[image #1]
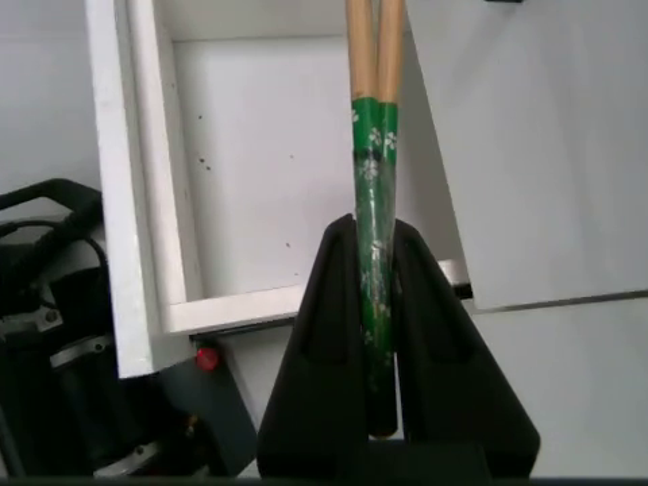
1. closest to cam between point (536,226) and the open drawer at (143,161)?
Point (536,226)
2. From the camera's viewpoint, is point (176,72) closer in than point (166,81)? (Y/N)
N
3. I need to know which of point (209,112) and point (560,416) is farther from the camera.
Point (209,112)
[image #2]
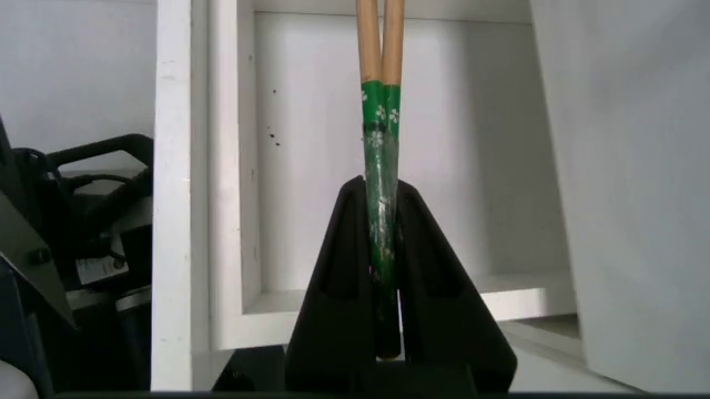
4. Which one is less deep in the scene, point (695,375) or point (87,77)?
Point (695,375)
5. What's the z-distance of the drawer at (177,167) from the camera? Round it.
7 in
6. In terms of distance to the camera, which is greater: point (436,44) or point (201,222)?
Point (436,44)
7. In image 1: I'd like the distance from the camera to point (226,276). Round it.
17 in
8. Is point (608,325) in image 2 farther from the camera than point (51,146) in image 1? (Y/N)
N
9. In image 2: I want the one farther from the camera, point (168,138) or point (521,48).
Point (521,48)
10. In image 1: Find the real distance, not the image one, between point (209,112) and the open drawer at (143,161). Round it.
7 in
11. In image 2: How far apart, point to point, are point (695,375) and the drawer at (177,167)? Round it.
9 in
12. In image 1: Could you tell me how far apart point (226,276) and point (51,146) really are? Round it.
23 in
